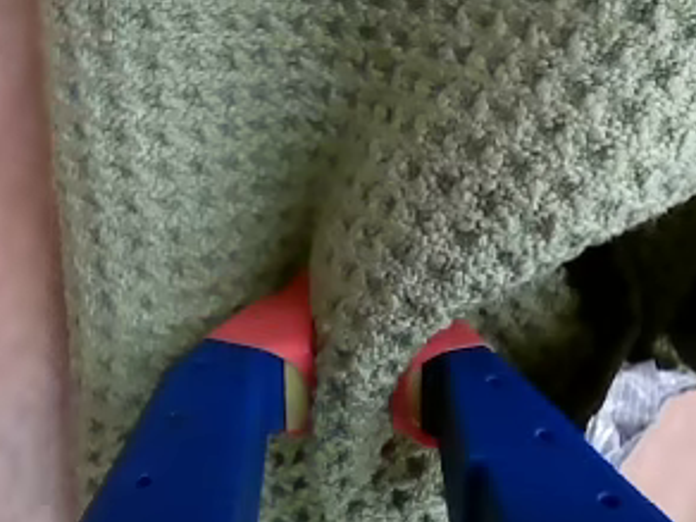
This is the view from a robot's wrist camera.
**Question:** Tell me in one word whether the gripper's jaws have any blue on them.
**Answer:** Yes

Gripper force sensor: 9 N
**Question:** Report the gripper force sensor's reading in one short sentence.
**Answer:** The gripper force sensor reads 9 N.

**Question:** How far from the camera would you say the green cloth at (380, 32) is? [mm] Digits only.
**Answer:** 190

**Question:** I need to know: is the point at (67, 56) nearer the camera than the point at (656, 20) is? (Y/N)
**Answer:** N.

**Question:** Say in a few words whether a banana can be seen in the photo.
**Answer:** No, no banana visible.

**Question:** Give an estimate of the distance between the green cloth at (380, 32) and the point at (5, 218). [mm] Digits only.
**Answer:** 69

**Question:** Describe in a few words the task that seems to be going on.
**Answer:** Gripping or folding a knitted cloth.

